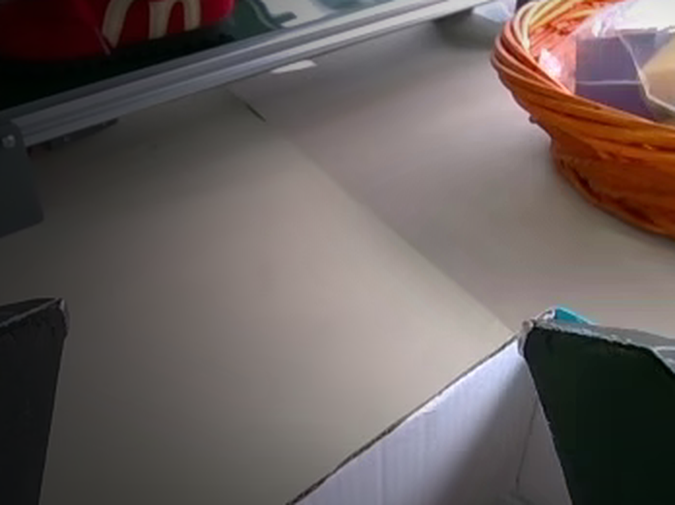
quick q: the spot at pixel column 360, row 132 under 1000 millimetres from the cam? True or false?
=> True.
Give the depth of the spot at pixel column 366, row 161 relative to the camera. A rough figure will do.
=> Depth: 482 millimetres.
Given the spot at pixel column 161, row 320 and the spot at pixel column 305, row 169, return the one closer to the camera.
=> The spot at pixel column 161, row 320 is the nearer one.
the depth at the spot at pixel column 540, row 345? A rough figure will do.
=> The camera is 104 millimetres from the spot at pixel column 540, row 345.
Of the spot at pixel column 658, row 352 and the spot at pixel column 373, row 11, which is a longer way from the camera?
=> Probably the spot at pixel column 373, row 11.
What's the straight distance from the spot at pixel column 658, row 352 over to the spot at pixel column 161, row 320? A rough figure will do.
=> Roughly 302 millimetres.
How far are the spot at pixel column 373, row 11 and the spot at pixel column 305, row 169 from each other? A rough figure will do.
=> Around 123 millimetres, point to point.
